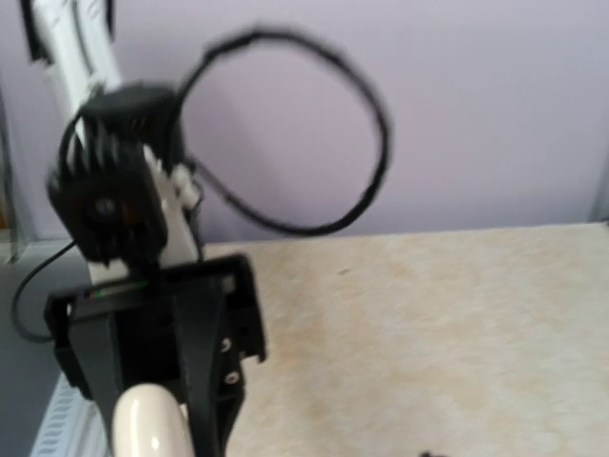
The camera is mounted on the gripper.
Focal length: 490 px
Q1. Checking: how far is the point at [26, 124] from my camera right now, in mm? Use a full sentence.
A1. Looking through the camera, the point at [26, 124] is about 677 mm away.

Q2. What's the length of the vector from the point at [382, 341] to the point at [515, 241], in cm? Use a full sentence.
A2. Taking depth into account, the point at [382, 341] and the point at [515, 241] are 31.9 cm apart.

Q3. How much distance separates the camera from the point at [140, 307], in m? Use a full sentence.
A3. From the viewpoint of this photo, the point at [140, 307] is 0.201 m away.

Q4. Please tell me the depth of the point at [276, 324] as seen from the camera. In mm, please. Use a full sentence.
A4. From where the picture was taken, the point at [276, 324] is about 602 mm away.

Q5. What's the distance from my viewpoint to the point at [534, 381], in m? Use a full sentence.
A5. In camera coordinates, the point at [534, 381] has a depth of 0.506 m.

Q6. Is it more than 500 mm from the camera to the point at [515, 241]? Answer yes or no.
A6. yes

